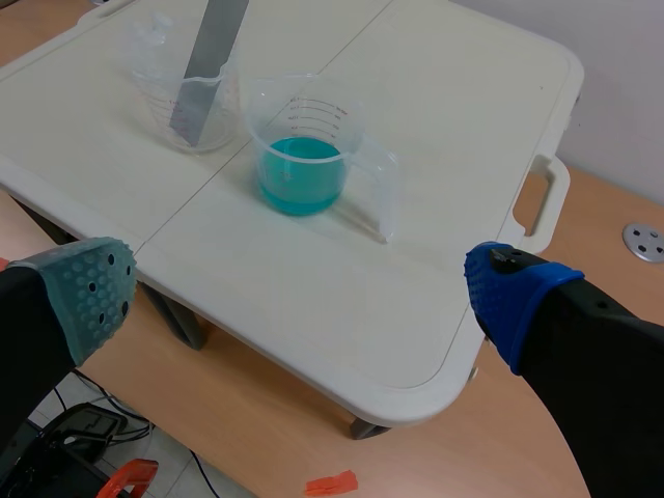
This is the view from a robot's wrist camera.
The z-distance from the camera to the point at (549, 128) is 48.7 cm.
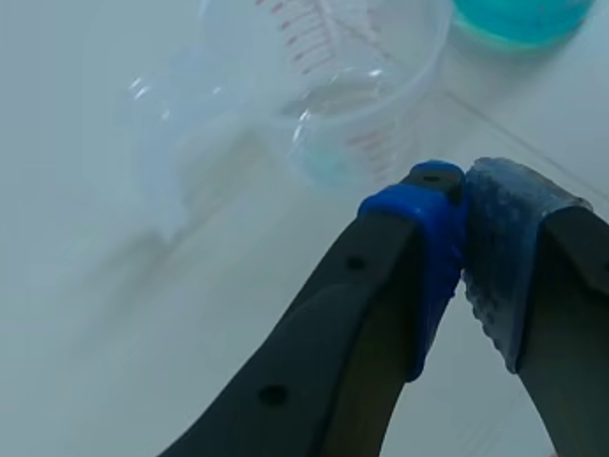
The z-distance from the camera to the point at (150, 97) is 35.7 cm.
